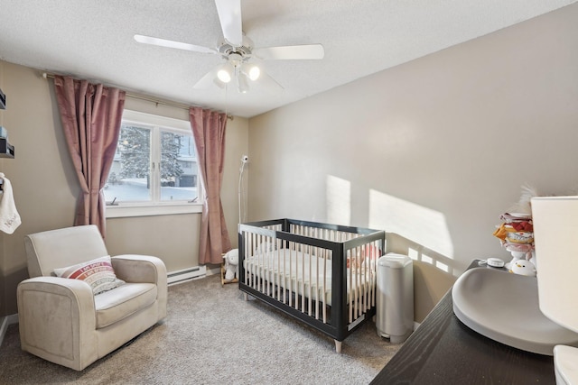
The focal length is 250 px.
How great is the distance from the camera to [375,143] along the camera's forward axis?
2426 millimetres

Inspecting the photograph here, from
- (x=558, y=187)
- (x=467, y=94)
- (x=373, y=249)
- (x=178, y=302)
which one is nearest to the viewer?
(x=558, y=187)

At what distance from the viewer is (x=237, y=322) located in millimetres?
2324

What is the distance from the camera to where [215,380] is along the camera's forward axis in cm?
162

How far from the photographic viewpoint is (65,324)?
1.64m

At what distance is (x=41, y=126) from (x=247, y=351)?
2801mm

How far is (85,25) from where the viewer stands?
1.74 m

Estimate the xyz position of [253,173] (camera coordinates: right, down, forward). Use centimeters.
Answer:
(-56, -30, 391)

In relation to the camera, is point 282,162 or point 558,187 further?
point 282,162

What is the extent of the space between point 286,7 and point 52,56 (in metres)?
2.08

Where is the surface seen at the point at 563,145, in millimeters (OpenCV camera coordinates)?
(1674, -287, 1533)

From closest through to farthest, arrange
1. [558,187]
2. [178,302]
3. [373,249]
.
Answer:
1. [558,187]
2. [373,249]
3. [178,302]

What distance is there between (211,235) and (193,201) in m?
0.54

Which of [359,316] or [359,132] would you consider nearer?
[359,316]

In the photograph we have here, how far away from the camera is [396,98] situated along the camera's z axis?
89.4 inches

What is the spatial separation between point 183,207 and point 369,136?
2.48 meters

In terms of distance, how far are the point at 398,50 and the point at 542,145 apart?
1188 millimetres

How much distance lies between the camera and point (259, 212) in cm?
380

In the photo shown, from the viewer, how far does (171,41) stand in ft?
4.92

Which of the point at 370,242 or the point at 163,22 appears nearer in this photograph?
the point at 163,22

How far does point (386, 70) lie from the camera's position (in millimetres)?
2320

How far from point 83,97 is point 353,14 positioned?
264cm

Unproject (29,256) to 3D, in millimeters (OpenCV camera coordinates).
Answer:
(-2032, 502, 1965)
